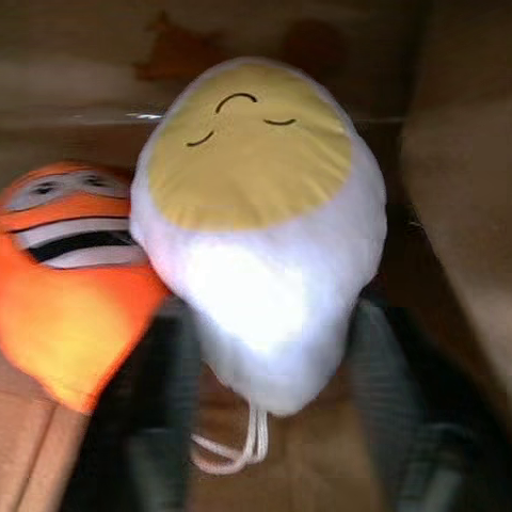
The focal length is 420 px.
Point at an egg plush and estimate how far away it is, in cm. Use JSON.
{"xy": [258, 191], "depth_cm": 8.5}
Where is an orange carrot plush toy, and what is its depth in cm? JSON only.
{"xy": [70, 290], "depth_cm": 12.9}
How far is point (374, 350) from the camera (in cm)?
7.9
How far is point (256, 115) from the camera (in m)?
0.096
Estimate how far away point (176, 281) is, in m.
0.090
